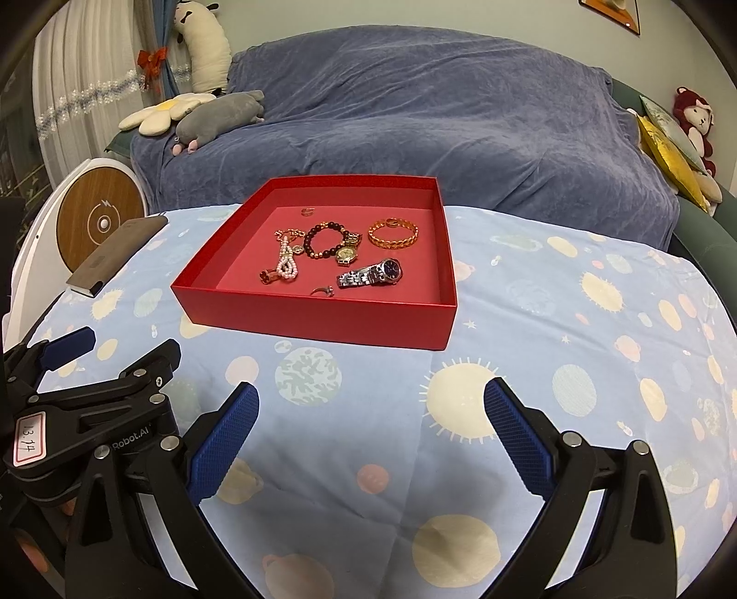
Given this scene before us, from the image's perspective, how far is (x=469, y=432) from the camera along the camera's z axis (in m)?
0.17

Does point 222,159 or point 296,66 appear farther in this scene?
point 296,66

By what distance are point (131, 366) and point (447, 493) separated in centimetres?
18.6

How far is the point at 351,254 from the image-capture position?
0.30 m

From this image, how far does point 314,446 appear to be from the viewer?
0.16 meters

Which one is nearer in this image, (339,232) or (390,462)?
(390,462)

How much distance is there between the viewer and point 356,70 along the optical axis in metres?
0.90

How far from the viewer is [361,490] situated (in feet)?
0.47

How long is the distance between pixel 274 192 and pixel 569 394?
1.421 ft

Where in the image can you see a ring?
(322, 290)

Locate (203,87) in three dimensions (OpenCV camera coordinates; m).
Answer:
(-0.987, -1.266, 1.122)

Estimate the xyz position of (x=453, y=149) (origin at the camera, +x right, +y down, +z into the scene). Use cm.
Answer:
(23.4, -41.6, 68.8)

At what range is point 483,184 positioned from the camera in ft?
2.31

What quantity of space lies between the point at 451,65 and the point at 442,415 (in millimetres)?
1274

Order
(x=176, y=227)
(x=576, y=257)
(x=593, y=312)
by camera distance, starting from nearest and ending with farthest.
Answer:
(x=593, y=312), (x=576, y=257), (x=176, y=227)

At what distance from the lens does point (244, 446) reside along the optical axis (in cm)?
16.2

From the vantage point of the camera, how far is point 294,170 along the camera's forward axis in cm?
78.9

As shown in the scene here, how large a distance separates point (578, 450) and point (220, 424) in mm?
104
